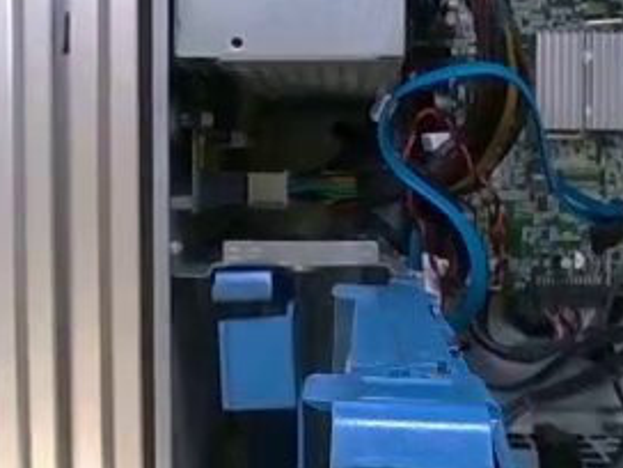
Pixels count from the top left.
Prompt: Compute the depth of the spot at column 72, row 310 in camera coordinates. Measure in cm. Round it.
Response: about 41 cm

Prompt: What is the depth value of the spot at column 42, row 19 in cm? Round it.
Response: about 41 cm

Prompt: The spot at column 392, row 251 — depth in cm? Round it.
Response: about 35 cm

